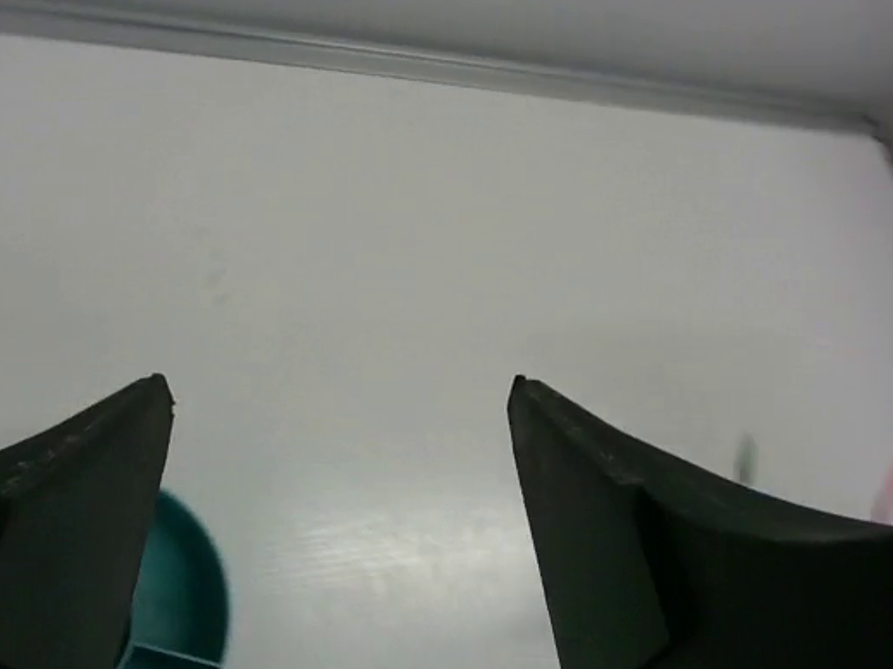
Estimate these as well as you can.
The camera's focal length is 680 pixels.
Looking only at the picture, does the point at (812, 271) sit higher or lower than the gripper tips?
higher

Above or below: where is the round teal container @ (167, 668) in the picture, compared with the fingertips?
below

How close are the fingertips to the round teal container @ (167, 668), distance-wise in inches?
10.2

